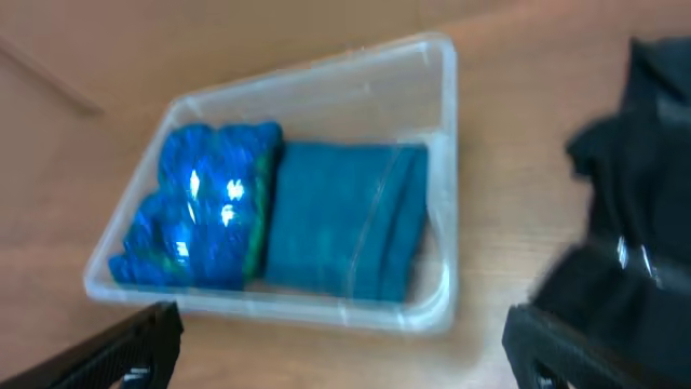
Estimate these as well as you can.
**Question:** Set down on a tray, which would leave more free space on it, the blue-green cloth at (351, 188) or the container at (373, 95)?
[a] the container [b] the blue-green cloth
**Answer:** b

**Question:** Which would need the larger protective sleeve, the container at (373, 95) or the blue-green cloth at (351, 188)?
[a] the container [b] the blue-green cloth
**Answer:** a

